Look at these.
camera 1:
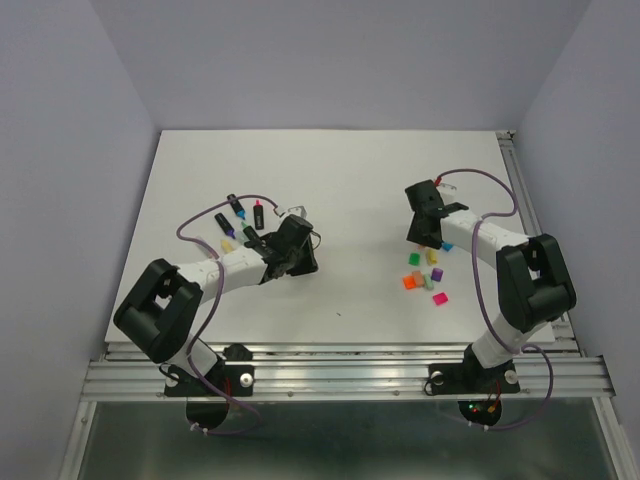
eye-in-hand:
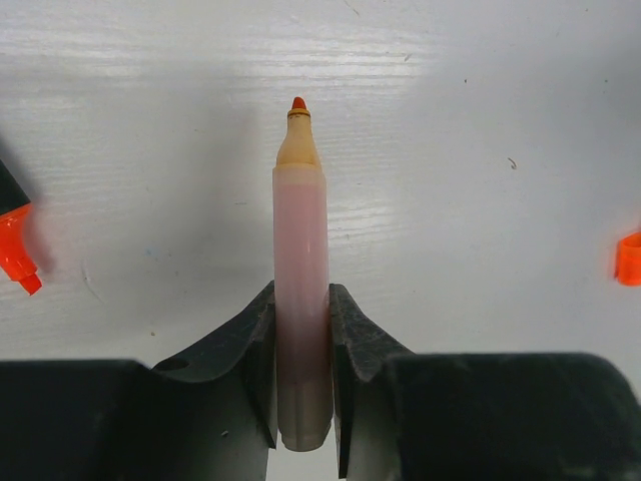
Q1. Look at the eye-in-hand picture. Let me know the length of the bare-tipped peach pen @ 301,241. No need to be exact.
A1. 0.10 metres

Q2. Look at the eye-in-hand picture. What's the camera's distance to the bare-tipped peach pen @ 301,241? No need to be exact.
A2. 0.11 metres

